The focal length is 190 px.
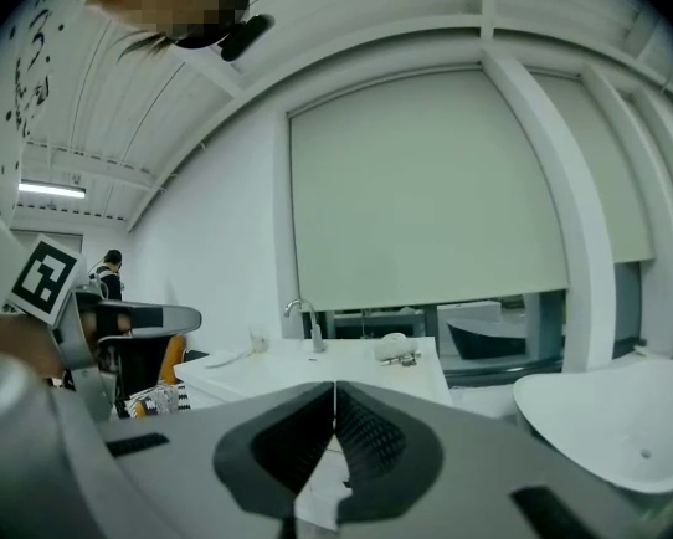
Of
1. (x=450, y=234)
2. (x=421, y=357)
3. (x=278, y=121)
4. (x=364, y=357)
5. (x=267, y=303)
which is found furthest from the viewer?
(x=278, y=121)

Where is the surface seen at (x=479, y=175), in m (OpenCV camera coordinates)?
(0.746, -0.508, 0.797)

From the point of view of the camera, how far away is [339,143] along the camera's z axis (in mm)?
1123

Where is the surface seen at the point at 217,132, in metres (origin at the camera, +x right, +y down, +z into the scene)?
(-1.164, -1.386, 1.475)

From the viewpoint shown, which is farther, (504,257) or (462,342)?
(462,342)

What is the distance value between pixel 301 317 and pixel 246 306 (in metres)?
0.350

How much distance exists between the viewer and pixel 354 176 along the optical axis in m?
1.063

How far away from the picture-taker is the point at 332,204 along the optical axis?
110.6 cm

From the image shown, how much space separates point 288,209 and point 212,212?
26.30 inches

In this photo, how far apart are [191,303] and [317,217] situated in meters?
1.285

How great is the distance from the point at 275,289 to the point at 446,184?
3.545ft

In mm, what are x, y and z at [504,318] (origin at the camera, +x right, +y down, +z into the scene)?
(2674, 722, 2304)

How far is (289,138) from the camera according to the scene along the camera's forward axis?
129.3cm

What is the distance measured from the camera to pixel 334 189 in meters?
1.106

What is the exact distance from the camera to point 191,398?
57.7 cm

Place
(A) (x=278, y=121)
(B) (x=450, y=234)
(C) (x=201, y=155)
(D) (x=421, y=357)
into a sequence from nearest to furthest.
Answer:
(D) (x=421, y=357), (B) (x=450, y=234), (A) (x=278, y=121), (C) (x=201, y=155)

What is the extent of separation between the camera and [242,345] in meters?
1.077

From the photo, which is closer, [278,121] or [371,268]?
[371,268]

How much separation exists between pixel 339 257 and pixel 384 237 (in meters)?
0.271

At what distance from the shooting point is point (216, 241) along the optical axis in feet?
4.105

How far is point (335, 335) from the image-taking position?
62.73 inches

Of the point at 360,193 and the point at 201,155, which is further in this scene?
the point at 201,155

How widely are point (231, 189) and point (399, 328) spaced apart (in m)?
1.673
